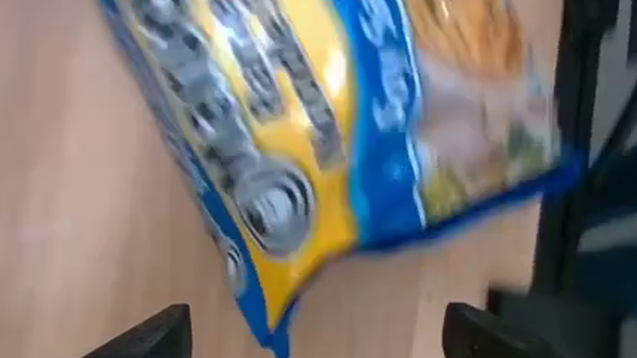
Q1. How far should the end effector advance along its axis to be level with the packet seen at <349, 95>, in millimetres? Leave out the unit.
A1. 24

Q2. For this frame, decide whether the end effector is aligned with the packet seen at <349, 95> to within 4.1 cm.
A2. No

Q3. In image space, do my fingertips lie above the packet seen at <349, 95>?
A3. No

